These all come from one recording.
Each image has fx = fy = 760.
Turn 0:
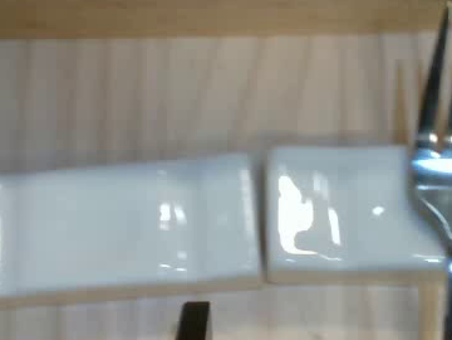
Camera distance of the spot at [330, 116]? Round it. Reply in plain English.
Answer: The distance between the lens and the spot at [330, 116] is 26 cm.
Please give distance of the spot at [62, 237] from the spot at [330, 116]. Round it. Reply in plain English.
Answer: Going straight from the spot at [62, 237] to the spot at [330, 116] covers 10 cm.
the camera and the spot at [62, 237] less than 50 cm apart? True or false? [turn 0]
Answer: True
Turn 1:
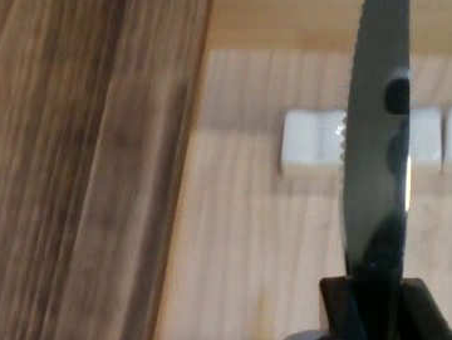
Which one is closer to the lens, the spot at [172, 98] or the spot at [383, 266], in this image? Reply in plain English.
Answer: Comparing the spot at [172, 98] with the spot at [383, 266], the nearer to the camera is the spot at [383, 266].
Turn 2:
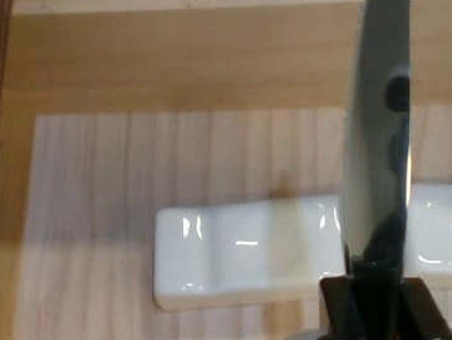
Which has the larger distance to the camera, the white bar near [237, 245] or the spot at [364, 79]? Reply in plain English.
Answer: Ranking the white bar near [237, 245] and the spot at [364, 79] by depth, the farther comes out as the white bar near [237, 245].
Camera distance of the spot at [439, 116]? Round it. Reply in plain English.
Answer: From the viewpoint of this photo, the spot at [439, 116] is 35 cm away.
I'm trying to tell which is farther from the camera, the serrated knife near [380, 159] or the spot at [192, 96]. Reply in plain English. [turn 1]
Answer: Measured from the camera, the farther of the serrated knife near [380, 159] and the spot at [192, 96] is the spot at [192, 96].
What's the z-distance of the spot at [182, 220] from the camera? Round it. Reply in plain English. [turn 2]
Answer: The spot at [182, 220] has a depth from the camera of 33 cm.
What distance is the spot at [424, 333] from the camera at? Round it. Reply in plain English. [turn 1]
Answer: The depth of the spot at [424, 333] is 15 cm.
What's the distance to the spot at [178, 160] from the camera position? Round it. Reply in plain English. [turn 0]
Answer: Looking through the camera, the spot at [178, 160] is about 25 cm away.
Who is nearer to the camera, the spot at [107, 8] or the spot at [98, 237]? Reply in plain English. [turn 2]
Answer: Of the two, the spot at [107, 8] and the spot at [98, 237], the one nearest the camera is the spot at [107, 8].
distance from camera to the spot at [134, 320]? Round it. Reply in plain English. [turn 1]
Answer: The camera sees the spot at [134, 320] at a depth of 39 cm.
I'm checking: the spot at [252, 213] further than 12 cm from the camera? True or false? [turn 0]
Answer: True
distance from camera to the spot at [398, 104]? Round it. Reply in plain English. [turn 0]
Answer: The distance from the camera to the spot at [398, 104] is 26 cm.
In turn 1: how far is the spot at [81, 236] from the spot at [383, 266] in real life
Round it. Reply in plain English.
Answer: The direct distance between the spot at [383, 266] and the spot at [81, 236] works out to 28 cm.
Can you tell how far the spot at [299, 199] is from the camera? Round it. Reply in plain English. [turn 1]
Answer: Relative to the camera, the spot at [299, 199] sits at a depth of 52 cm.
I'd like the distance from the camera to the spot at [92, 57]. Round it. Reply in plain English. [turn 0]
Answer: Relative to the camera, the spot at [92, 57] sits at a depth of 28 cm.
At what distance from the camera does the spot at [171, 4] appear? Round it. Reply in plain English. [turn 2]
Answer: The distance from the camera to the spot at [171, 4] is 29 cm.
